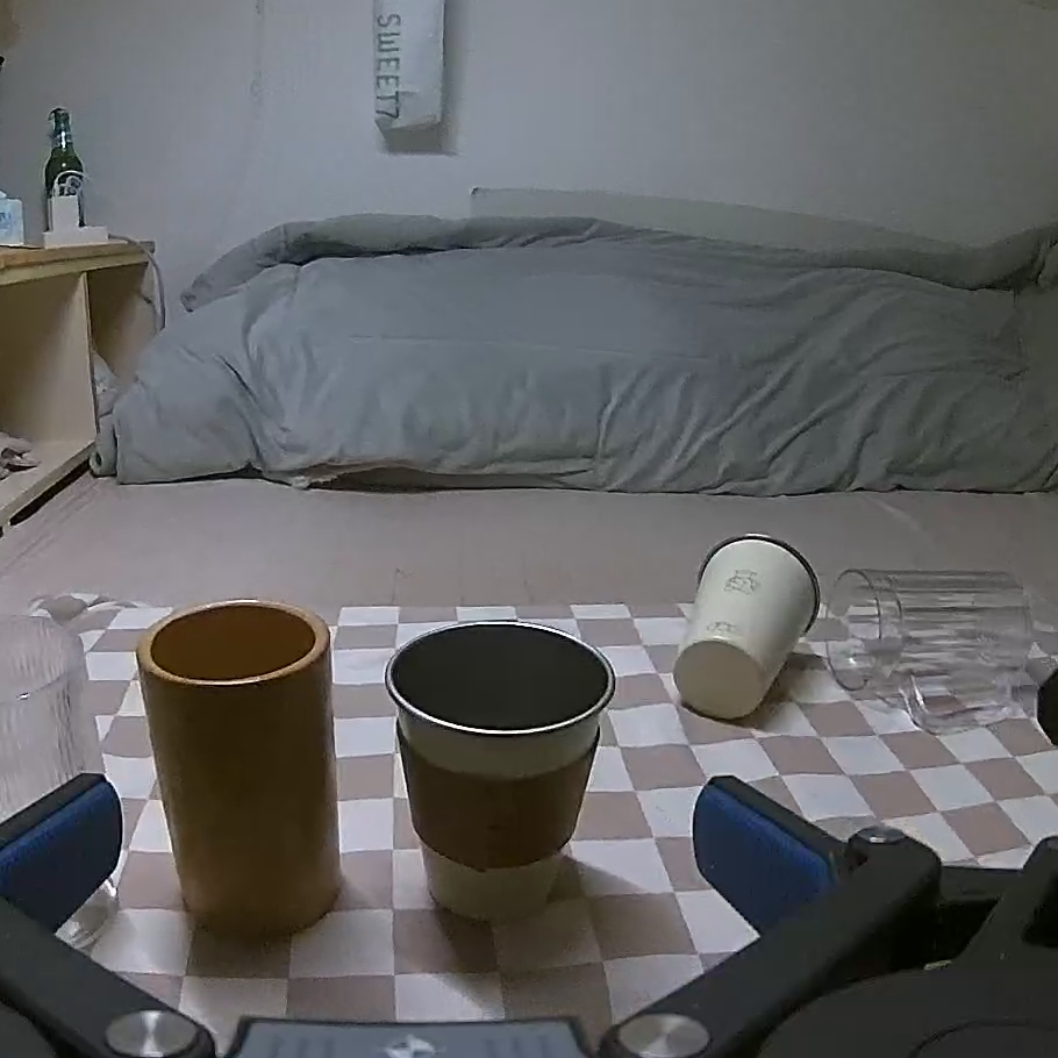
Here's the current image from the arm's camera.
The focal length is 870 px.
Question: How far is the wooden tumbler from where the picture was taken?
Answer: Depth: 0.302 m.

Question: Any idea how wide the wooden tumbler is?
Answer: Just about 0.065 m.

